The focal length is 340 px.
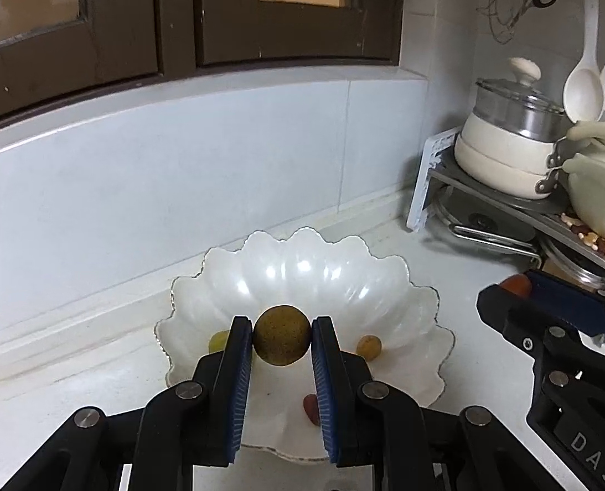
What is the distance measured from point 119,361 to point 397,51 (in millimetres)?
624

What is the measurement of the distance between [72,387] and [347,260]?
0.363 meters

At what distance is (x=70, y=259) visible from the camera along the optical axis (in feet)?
0.953

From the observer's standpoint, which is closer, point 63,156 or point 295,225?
point 63,156

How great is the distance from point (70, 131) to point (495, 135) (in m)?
0.497

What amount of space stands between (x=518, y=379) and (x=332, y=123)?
40.0 centimetres

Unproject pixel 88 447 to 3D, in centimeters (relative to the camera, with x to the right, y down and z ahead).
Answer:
(-4.5, 4.4, 5.3)

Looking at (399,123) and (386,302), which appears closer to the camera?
(386,302)

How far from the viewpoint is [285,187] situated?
427 millimetres

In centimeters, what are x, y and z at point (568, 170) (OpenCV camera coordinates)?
(36.0, -9.8, 34.6)

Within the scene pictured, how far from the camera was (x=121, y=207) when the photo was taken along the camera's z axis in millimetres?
303

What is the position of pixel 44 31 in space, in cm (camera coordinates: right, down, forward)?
(-25.1, -21.2, 21.1)

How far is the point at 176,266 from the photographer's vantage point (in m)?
0.381

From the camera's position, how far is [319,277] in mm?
424

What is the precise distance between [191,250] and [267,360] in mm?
292

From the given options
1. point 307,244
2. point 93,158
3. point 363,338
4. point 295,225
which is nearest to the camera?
point 93,158

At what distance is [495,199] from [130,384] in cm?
50.4

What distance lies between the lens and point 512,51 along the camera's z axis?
40.4cm

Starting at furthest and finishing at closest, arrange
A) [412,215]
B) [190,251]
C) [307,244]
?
1. [412,215]
2. [307,244]
3. [190,251]

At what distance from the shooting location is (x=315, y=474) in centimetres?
25.4

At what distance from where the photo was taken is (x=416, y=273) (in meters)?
0.483

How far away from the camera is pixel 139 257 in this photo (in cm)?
34.5

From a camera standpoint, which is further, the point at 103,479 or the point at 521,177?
the point at 521,177
